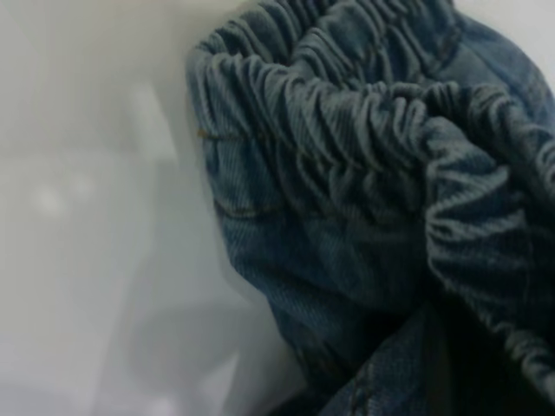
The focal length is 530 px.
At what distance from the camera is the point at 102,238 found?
14.6cm

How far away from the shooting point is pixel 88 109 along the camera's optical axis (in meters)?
0.142

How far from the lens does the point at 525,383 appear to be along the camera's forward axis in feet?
0.314

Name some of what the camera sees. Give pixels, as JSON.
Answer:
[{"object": "gathered waistband", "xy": [348, 130]}]

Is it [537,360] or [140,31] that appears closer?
[537,360]

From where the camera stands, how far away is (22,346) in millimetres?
136

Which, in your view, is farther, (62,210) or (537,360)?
(62,210)

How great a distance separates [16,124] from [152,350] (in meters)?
0.072

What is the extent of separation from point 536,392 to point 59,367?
114mm

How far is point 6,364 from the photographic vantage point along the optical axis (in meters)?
0.134

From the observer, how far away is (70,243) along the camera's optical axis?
0.463ft

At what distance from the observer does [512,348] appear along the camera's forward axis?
102mm

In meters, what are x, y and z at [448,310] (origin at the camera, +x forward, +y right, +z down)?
(0.117, 0.036, 0.021)

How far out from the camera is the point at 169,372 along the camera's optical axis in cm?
15.8

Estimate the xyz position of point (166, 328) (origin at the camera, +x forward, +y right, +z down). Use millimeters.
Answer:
(157, -35, 34)
